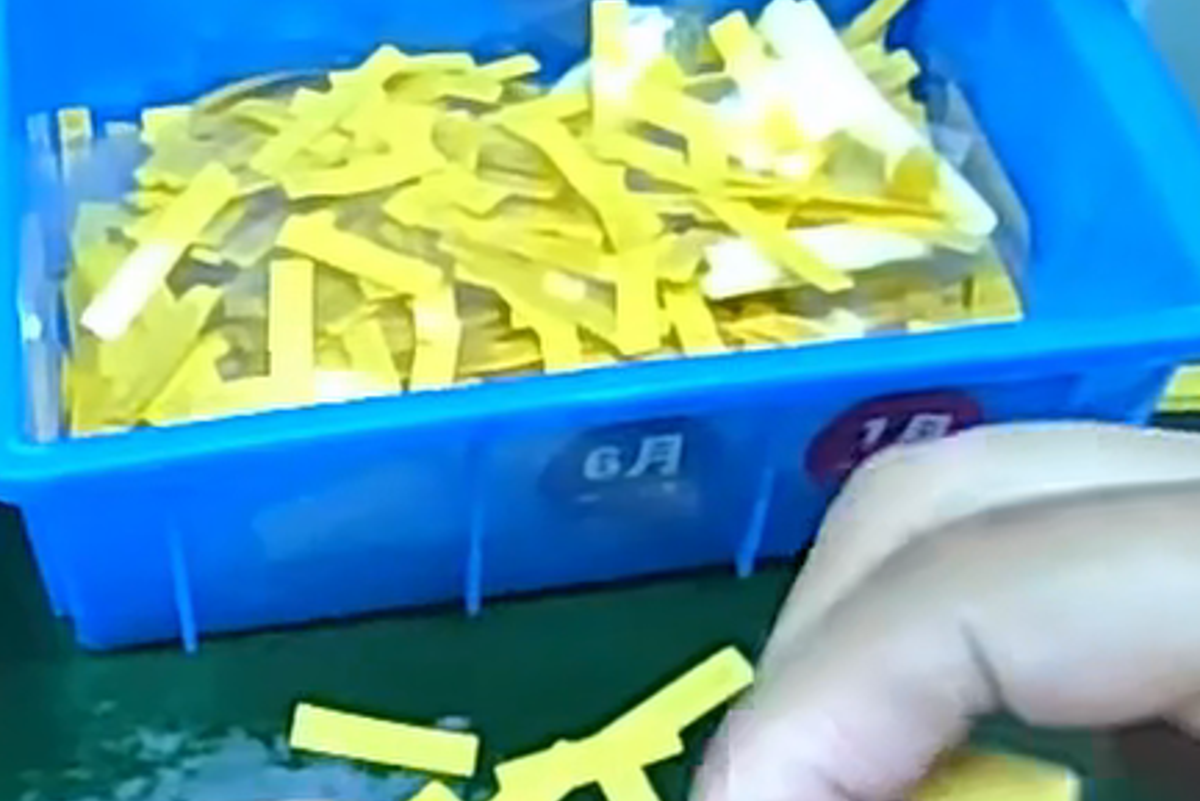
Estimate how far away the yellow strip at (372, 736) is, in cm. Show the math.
Opposite edges: (290, 725), (478, 758)
Actual size ~ 3.1 cm
Size in the image = sqrt((478 - 290)**2 + (758 - 725)**2) = 191 px
Focal length ~ 1950 px
Depth = focal length * actual size / size in the image = 1950 * 3.1 / 191 = 31.6 cm
